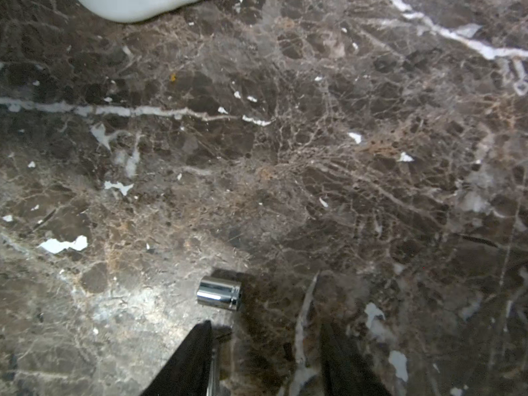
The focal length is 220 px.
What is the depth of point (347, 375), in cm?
6.6
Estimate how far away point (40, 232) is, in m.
0.134
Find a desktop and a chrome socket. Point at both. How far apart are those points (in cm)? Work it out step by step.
Desktop: pixel (361, 172), depth ≈ 12.5 cm
Chrome socket: pixel (220, 294), depth ≈ 11.0 cm
Offset in the image plane ≈ 9.5 cm
Depth offset = 12.5 - 11.0 = 1.5 cm
Straight-line distance = sqrt(offset in the image plane^2 + depth offset^2) = sqrt(9.5^2 + 1.5^2) = 9.6 cm
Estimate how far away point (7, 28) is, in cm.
15.7
